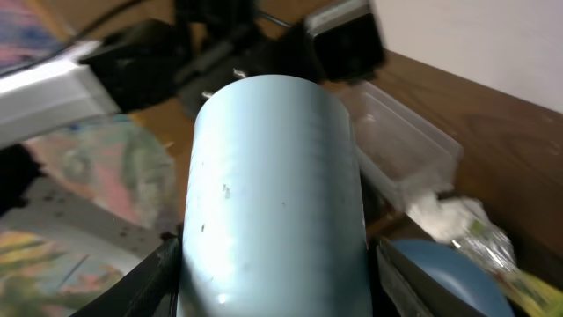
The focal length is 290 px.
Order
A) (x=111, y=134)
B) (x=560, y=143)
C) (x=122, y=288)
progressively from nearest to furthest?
(x=122, y=288) < (x=560, y=143) < (x=111, y=134)

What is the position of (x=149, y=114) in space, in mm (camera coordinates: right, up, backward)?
(-413, 137, -913)

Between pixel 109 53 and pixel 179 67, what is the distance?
0.168ft

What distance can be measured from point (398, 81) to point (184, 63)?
70.5 centimetres

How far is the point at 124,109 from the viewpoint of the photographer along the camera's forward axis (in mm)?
248

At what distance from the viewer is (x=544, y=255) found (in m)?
0.388

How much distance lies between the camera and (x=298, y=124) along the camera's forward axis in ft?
0.306

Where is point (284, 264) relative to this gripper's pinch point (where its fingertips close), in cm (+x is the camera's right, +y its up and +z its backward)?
(0.2, 0.7, 2.1)

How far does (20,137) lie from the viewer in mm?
257

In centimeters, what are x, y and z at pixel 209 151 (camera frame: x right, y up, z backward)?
(-2.3, 0.2, -9.5)

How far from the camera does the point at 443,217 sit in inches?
18.17

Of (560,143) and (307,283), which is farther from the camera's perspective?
(560,143)

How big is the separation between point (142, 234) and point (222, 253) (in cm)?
43.5

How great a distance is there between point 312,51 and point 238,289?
15.7 cm

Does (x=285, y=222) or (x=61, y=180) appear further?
(x=61, y=180)

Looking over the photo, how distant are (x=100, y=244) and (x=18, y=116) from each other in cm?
21.1

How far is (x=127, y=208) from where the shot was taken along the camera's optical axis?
1.060m

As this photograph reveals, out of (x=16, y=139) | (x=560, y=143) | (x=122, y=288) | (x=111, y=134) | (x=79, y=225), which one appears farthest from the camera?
(x=111, y=134)

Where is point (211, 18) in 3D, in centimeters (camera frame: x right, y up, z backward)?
(-5.2, 10.8, -22.1)

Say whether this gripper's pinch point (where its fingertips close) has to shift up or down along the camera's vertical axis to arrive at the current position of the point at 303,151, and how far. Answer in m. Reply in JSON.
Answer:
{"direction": "up", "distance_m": 0.036}

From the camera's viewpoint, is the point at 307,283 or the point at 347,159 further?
the point at 347,159

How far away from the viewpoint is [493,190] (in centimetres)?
47.9

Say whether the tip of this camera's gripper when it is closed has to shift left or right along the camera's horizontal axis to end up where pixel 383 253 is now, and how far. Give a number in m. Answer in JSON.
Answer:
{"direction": "right", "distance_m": 0.029}

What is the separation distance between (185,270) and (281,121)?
0.175 ft

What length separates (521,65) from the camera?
1.808 feet

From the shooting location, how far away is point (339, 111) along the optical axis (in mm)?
107

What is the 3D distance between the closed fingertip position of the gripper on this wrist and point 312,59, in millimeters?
141
